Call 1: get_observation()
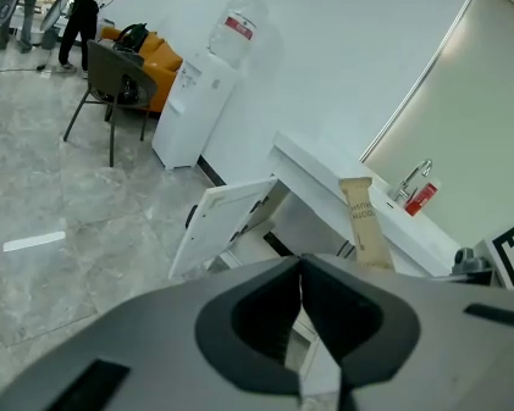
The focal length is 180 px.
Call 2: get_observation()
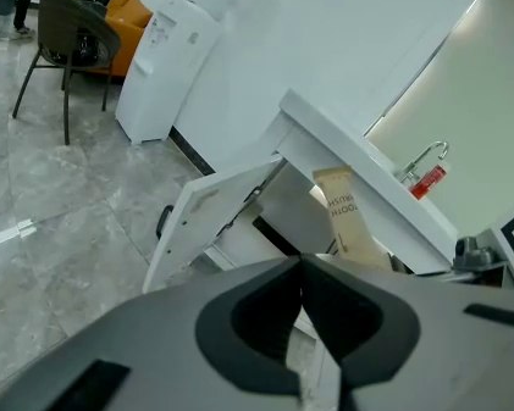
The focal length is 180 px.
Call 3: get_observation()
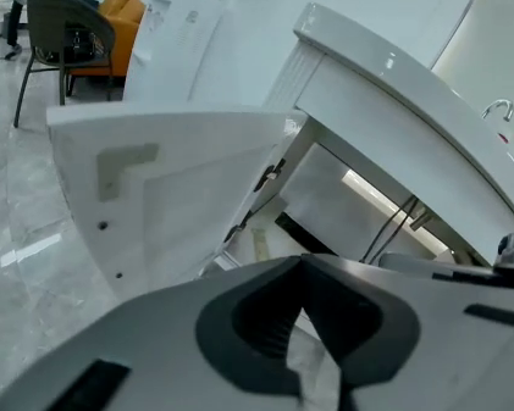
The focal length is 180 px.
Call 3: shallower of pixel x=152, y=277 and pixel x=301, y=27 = Pixel x=301, y=27
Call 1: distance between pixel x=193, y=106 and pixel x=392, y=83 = 121.5 cm
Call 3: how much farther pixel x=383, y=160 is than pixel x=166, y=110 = 12.4 cm
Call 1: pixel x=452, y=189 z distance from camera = 69.2 cm
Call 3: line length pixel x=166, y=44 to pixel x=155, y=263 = 94.0 cm
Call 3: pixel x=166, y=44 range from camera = 64.1 cm
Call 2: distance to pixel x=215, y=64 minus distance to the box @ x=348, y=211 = 71.2 cm
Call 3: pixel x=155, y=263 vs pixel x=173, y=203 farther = Pixel x=155, y=263
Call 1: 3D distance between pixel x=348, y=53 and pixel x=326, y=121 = 42.2 cm
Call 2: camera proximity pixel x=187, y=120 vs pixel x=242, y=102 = Pixel x=242, y=102
